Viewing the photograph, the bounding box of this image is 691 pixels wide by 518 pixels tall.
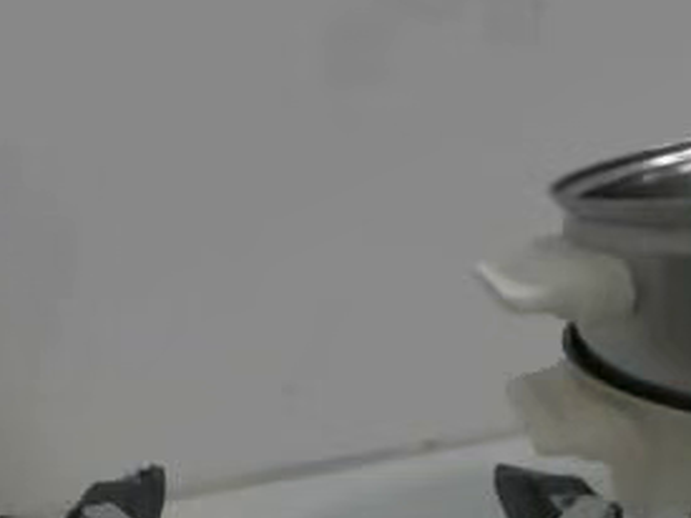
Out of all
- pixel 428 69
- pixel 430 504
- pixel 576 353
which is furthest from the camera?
pixel 428 69

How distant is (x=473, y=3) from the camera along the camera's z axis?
62.9 centimetres

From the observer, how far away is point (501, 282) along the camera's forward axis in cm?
33.5

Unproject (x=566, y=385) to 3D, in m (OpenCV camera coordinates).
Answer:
(0.093, 0.054, 0.359)

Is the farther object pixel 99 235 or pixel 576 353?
pixel 99 235

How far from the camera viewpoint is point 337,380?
2.186 feet

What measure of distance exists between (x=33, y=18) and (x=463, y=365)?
427mm

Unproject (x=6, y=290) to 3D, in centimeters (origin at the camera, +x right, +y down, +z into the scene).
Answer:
(-27.3, 2.5, 64.7)

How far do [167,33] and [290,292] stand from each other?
8.60 inches

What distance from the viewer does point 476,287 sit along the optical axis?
659 mm

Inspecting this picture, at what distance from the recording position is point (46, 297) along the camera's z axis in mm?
649

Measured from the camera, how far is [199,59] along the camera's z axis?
0.63 m

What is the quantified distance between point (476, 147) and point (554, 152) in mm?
59

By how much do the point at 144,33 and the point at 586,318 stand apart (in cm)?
43.4

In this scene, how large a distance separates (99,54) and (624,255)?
0.45 metres

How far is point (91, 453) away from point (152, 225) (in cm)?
19.8

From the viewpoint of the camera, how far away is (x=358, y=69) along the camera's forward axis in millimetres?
633

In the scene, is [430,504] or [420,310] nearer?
[430,504]

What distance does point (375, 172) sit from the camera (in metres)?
0.64

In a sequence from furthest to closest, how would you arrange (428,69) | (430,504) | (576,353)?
(428,69) > (430,504) > (576,353)

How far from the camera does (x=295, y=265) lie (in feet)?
2.14

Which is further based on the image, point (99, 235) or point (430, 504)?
point (99, 235)

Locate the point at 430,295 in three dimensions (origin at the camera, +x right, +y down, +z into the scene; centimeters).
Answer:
(6.6, 2.9, 65.9)
